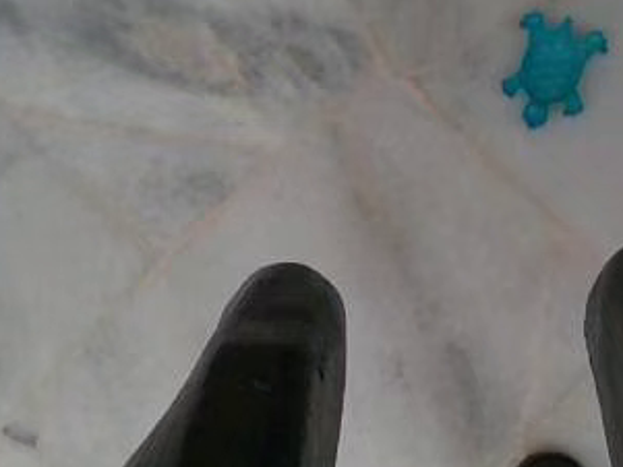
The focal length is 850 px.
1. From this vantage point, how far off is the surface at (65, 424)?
Approximately 0.714 m
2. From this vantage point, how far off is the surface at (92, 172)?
Approximately 0.741 m
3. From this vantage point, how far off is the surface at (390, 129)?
Approximately 0.690 m
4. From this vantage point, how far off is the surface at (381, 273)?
Approximately 0.675 m
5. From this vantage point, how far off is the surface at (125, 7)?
Approximately 0.760 m
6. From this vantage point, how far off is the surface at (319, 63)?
Approximately 0.711 m
